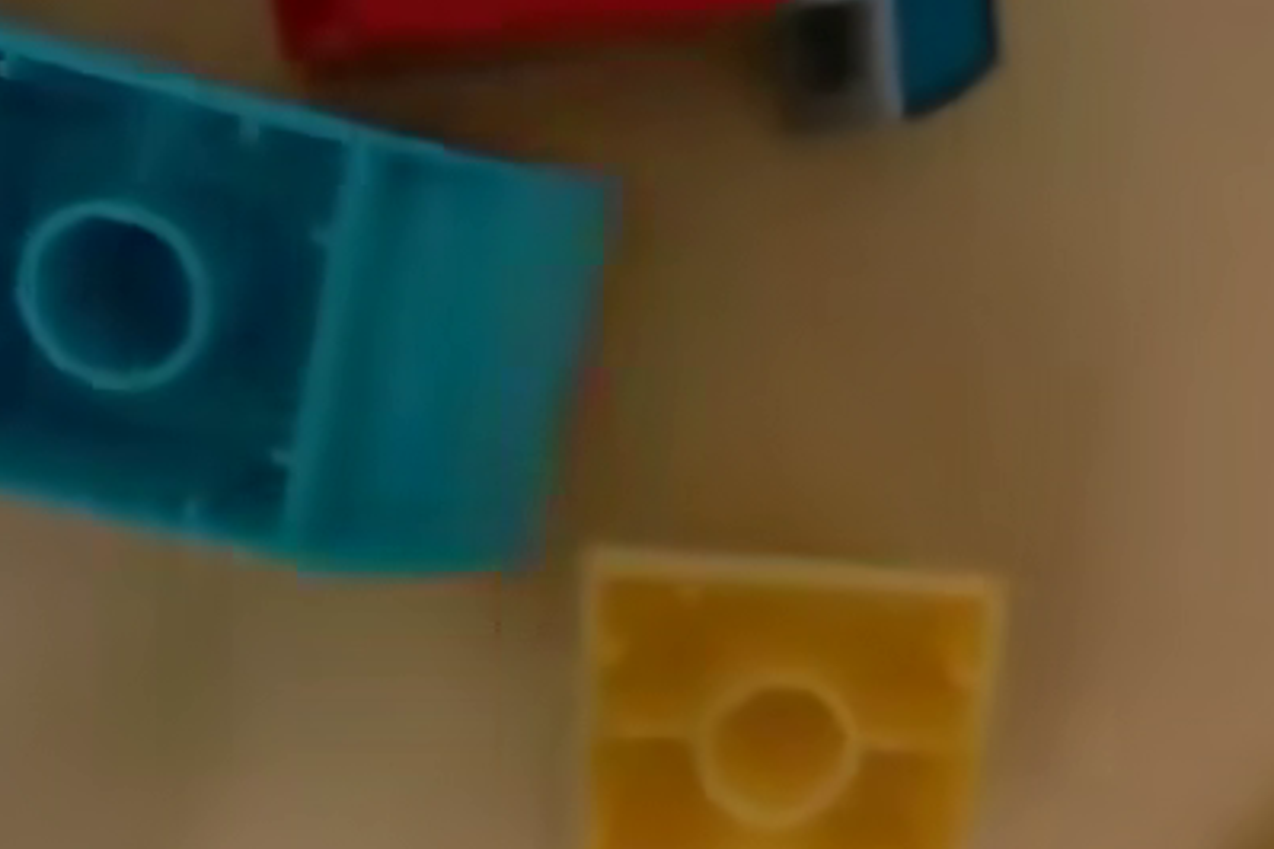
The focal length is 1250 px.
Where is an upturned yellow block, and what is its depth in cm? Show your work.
Location: (777, 825)
Edges: (592, 814), (962, 834)
Apparent size = sqrt((962 - 592)^2 + (834 - 814)^2) = 371 px
Actual size: about 3.0 cm
Distance = focal length * actual size / apparent size = 1250 * 3.0 / 371 = 10.1 cm
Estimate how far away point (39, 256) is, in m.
0.088
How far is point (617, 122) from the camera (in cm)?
10.5
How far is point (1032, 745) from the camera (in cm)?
12.2
